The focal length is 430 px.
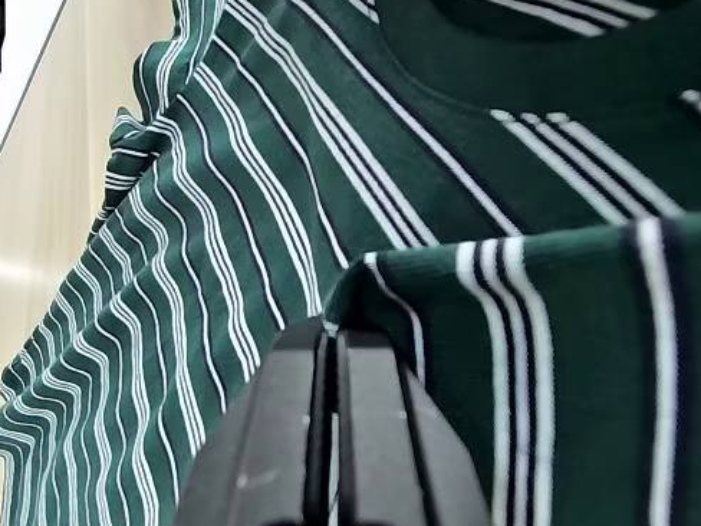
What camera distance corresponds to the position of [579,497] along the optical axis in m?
0.06

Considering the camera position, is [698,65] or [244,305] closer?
[698,65]

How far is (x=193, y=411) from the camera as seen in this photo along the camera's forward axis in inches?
6.77

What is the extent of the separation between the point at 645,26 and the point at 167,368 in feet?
0.66

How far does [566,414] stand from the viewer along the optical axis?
0.07 metres

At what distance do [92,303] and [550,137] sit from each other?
0.27 metres

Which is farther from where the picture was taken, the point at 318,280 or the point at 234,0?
the point at 234,0

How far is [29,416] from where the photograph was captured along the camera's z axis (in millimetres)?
286

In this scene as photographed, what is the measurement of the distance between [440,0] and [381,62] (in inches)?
0.93

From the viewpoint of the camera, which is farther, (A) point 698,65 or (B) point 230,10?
(B) point 230,10

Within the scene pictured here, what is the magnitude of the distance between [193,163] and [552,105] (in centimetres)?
16.8

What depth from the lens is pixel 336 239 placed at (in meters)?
0.13

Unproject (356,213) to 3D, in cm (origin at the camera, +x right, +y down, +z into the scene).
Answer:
(0.2, -1.5, 13.0)

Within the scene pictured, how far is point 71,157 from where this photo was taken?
1.262 feet

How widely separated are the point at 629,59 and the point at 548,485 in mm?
82

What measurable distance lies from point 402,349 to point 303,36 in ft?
0.46

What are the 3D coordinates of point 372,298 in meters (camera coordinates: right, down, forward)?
(0.004, 0.007, 0.086)

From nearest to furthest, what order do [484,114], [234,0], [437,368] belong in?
[437,368], [484,114], [234,0]

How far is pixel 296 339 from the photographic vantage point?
8.0 centimetres

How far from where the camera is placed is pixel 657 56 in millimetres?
88

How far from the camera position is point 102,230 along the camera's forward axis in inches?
10.81

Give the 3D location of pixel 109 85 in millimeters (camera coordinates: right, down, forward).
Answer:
(-203, -150, 361)

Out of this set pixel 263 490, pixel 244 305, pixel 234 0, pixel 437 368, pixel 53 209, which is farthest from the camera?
pixel 53 209
